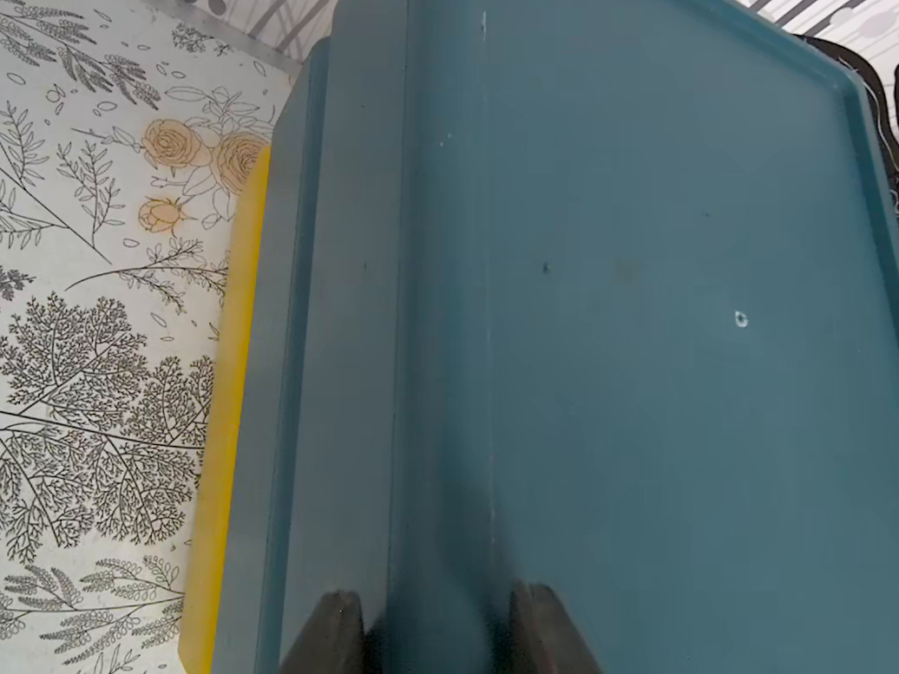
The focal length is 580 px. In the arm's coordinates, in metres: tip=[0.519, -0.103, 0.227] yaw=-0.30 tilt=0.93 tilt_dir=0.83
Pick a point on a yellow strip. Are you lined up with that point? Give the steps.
Yellow strip: pixel (205, 566)
Going straight down, the gripper lands at: (427, 612)
Error right in the image ≈ -0.004 m
Error up in the image ≈ -0.005 m (measured parallel to the ground, though from here the point appears above the landing spot)
Image right, in the arm's axes = (cos(yaw), sin(yaw)) = (cos(-0.30), sin(-0.30)) = (0.955, -0.296)
Image up, in the arm's axes = (-sin(yaw), cos(yaw)) = (0.296, 0.955)
Move = error right × image right + error up × image up = -0.004 × (0.955, -0.296) + (-0.005) × (0.296, 0.955) = (-0.005, -0.004) m
New position = tip + move = (0.519, -0.103) + (-0.005, -0.004) = (0.514, -0.107) m
Distance to move = √((-0.005)² + (-0.004)²) = 0.006 m
Lined up (within 0.02 m)? 0.006 < 0.02, so yes
